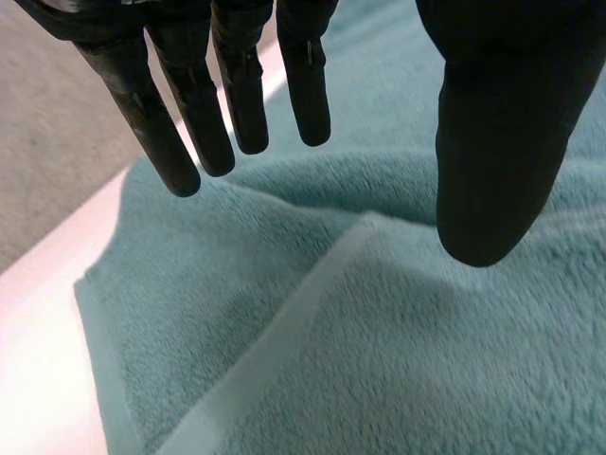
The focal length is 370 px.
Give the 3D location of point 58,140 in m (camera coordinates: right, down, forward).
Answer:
(-0.341, -0.125, 0.511)

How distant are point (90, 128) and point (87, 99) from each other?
0.041 meters

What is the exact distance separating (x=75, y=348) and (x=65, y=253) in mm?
194

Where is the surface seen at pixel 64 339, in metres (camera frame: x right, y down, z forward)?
(-0.199, 0.091, 0.307)

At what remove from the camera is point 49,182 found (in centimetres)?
51.3

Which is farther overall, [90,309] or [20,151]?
[20,151]

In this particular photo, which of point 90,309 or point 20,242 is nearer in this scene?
point 90,309

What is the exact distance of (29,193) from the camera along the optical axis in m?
0.501

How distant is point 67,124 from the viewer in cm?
51.5

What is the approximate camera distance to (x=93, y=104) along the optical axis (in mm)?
531

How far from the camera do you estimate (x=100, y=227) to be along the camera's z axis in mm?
448

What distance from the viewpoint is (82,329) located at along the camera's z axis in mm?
304

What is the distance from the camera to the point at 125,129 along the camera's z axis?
0.563 meters

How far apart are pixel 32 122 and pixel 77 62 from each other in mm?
103

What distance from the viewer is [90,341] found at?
11.19 inches

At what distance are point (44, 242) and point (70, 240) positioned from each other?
0.072 m
